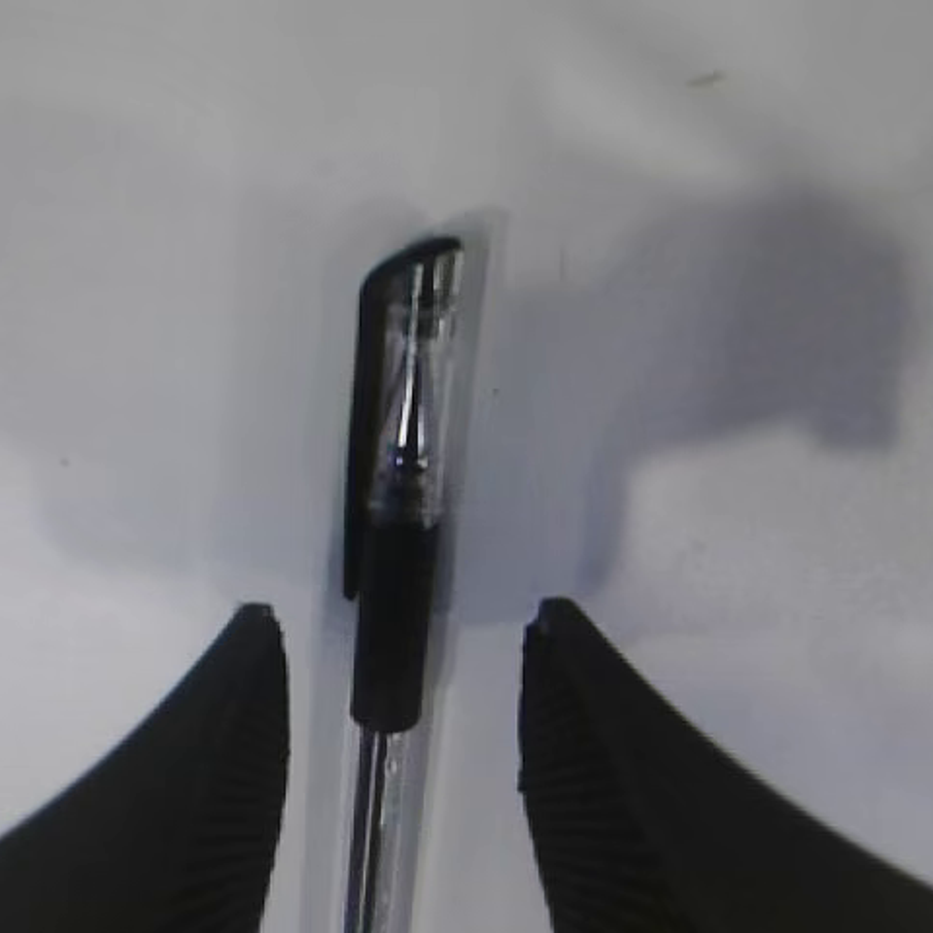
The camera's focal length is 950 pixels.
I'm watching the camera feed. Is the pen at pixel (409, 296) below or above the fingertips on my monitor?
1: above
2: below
1
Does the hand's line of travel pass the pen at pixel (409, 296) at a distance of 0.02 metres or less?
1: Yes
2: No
2
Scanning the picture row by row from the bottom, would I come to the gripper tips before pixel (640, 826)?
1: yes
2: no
2
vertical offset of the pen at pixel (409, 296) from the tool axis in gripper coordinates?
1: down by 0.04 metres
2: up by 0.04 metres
2
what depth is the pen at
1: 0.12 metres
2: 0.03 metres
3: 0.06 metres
1
